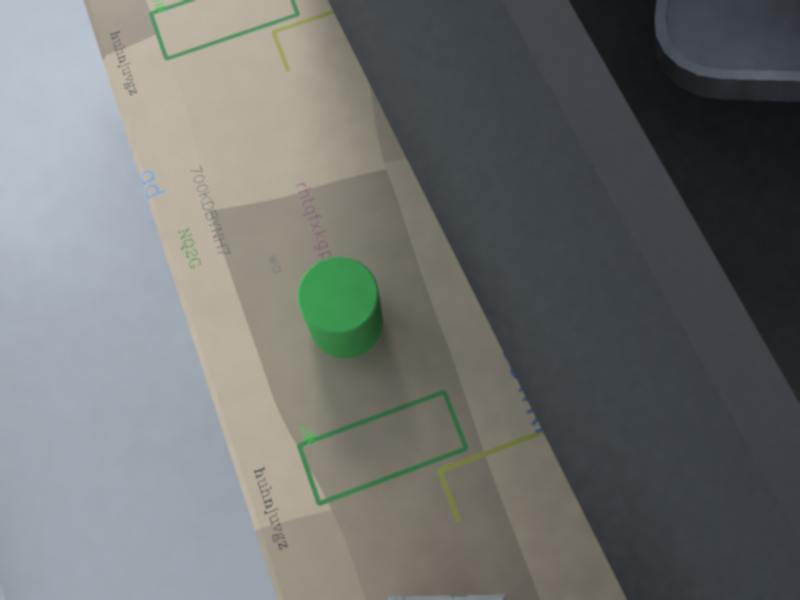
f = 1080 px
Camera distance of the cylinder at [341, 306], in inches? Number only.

12.7

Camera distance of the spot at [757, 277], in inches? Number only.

13.9

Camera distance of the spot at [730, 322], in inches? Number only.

6.9

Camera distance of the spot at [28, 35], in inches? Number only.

47.7

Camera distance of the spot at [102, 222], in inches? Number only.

45.1

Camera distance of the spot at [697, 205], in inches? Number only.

14.2

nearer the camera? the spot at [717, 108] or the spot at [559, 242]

spot at [559, 242]

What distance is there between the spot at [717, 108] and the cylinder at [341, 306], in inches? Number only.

5.9

